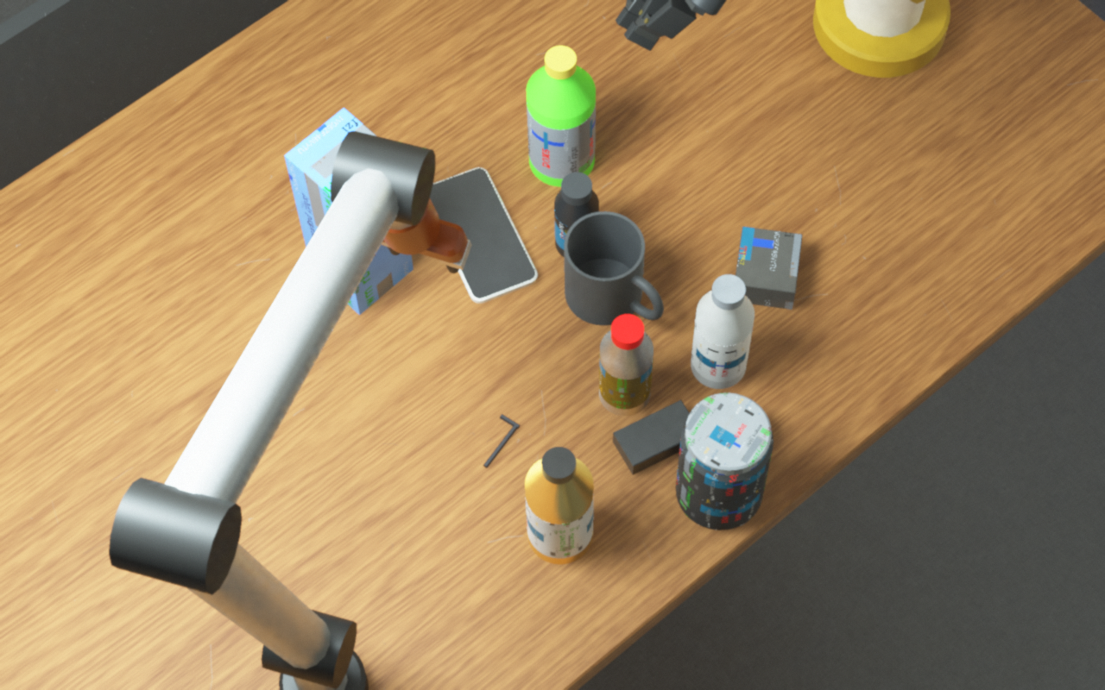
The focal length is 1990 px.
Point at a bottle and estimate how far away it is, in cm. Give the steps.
Pixel: (626, 366)
Edge pixels: (599, 364), (652, 364)
Span in the image = 652 − 599 = 53 px
True span ≈ 4.8 cm
Depth = focal length × true span ÷ span in the image = 1990 × 4.8 ÷ 53 = 180.2 cm
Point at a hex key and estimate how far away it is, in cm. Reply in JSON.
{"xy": [503, 441], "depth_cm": 188.9}
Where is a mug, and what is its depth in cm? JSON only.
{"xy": [605, 258], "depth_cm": 198.1}
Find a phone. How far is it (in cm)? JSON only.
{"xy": [488, 234], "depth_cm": 199.2}
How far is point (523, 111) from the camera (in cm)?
207.1
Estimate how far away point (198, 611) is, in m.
1.82
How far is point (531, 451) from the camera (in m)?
1.89
